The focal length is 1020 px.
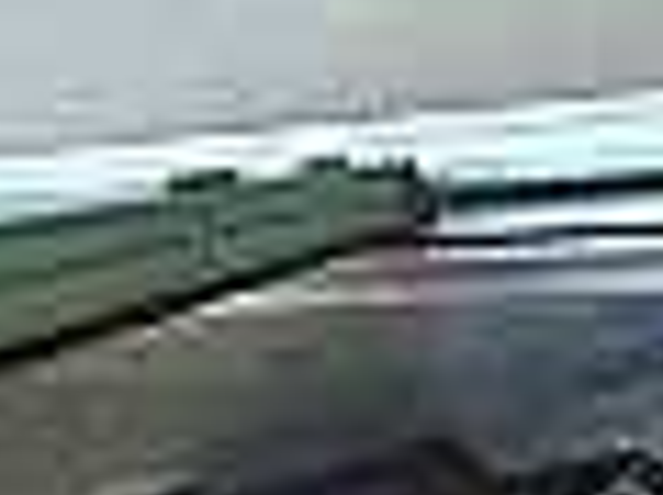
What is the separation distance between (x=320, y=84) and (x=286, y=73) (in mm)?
88

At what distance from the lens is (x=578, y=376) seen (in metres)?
0.873

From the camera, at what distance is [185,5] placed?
1137 millimetres

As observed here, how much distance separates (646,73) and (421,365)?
1.096 ft

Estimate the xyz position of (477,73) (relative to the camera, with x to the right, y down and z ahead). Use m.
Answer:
(0.142, -0.170, 0.976)

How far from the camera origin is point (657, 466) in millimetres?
787

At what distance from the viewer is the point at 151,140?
3.667ft

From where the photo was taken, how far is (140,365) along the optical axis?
125.2 centimetres

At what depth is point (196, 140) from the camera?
1.056 meters

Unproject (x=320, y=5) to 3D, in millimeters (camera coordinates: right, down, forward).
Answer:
(-10, -247, 1043)

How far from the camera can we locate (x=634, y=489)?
0.789 m

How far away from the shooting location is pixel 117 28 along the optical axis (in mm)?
1250

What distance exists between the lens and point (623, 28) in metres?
0.875

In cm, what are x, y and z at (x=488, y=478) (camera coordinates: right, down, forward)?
(13.3, 19.2, 85.7)
